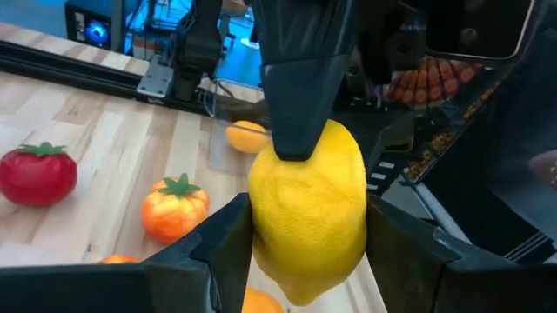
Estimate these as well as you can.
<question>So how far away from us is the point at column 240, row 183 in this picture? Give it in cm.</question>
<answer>47.3 centimetres.</answer>
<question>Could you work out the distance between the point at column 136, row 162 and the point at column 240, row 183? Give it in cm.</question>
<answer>16.3 centimetres.</answer>
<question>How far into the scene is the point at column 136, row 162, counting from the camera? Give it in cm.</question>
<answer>42.6 centimetres.</answer>
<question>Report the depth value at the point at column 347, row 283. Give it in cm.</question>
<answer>39.3 centimetres.</answer>
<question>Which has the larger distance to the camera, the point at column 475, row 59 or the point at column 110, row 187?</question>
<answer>The point at column 110, row 187.</answer>
